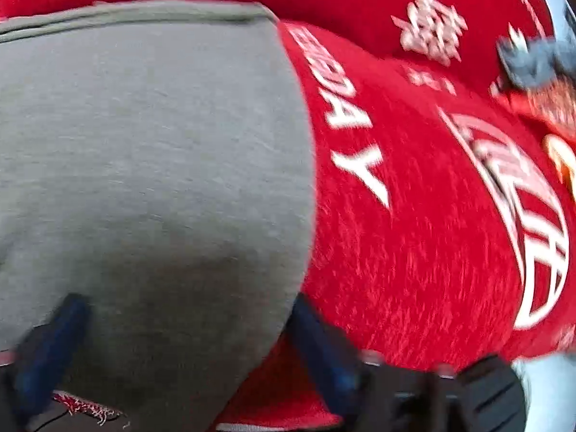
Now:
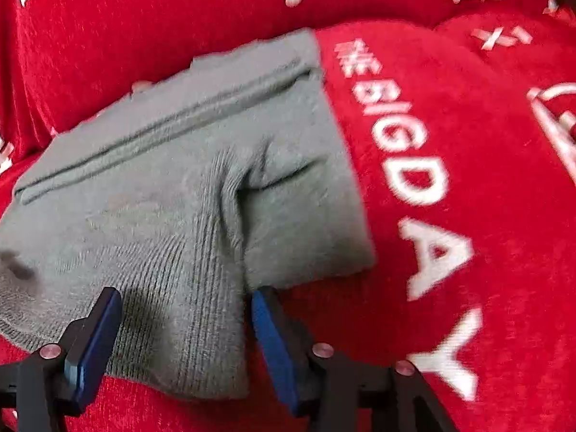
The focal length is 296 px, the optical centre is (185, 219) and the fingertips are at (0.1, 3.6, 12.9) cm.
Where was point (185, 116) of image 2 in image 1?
[159, 11]
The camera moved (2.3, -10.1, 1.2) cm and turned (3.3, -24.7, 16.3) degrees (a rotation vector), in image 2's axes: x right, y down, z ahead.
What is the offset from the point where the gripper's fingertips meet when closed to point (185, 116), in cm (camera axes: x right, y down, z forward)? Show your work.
Match in image 1: (159, 11)
Lens distortion: too large to triangulate
Depth by eye: about 23.6 cm
Right of the camera: about 0.0 cm
Down from the camera: about -8.5 cm
From the fingertips = (right, down, depth) - fingertips = (0.0, -8.5, 23.6) - (0.1, 3.6, 12.9) = (-0.1, -12.1, 10.7) cm
Between the fingers? no
